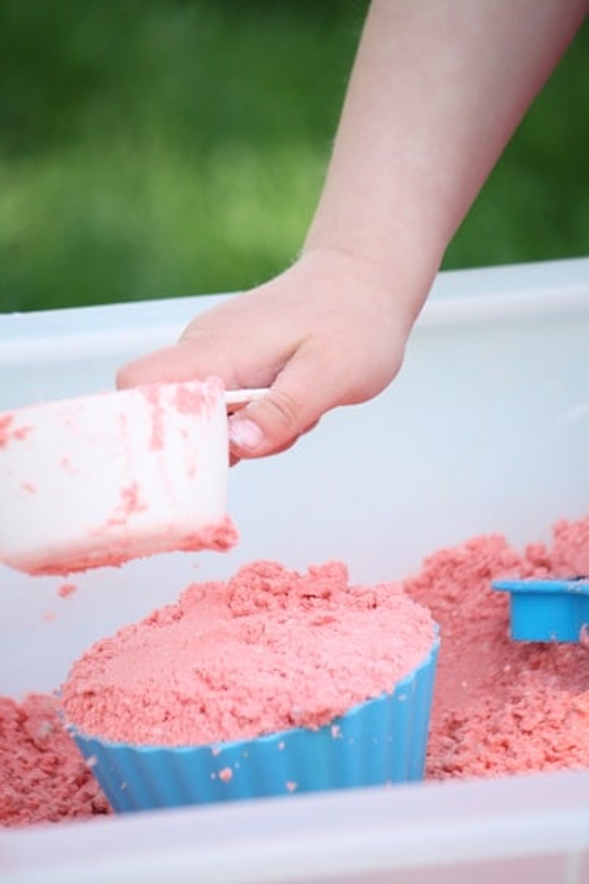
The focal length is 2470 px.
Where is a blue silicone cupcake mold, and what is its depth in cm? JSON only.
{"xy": [278, 755], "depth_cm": 61.2}
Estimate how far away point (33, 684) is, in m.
0.784
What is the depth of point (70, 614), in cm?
79.2
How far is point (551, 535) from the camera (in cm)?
81.9
